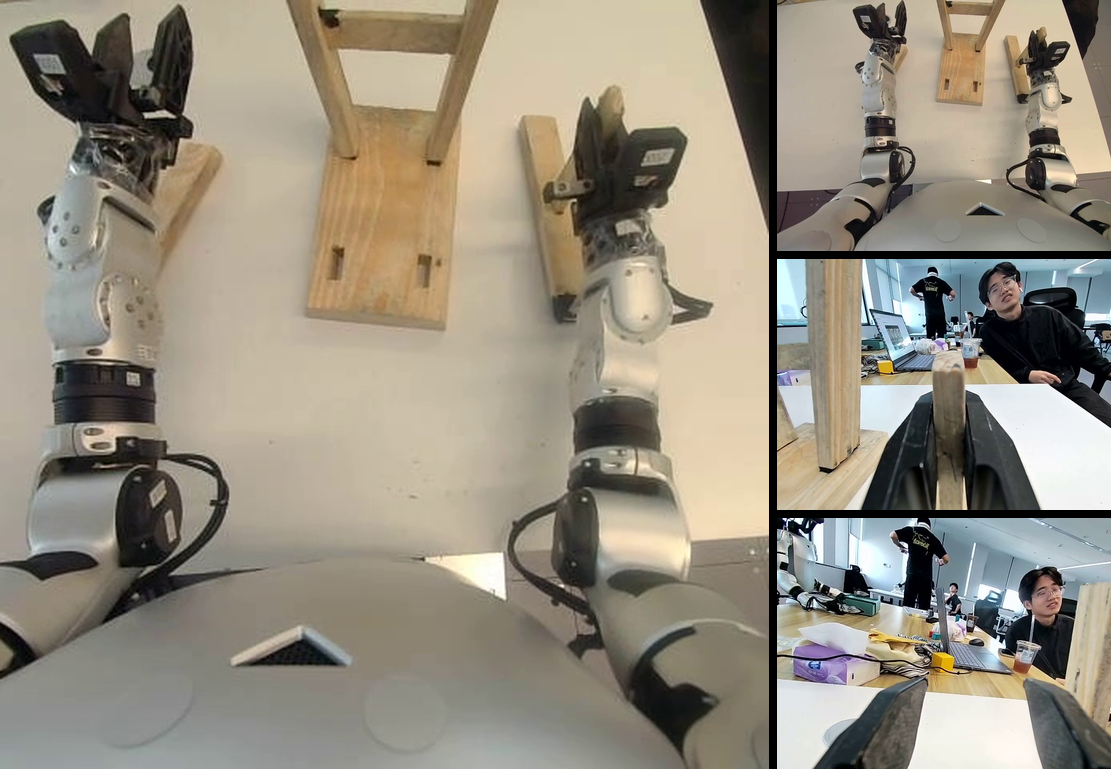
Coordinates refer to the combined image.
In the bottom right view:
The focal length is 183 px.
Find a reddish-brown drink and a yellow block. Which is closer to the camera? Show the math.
Reddish-brown drink: at (1023, 665), depth ≈ 65.9 cm
Yellow block: at (942, 659), depth ≈ 50.3 cm
Depths: 50.3 < 65.9
Closer to the camera: yellow block
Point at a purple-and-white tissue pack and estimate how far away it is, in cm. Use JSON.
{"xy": [825, 669], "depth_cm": 33.8}
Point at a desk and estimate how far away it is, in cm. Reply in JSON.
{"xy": [970, 682], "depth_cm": 49.2}
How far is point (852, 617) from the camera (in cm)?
81.7
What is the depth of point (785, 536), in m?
0.87
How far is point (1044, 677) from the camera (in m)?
0.67
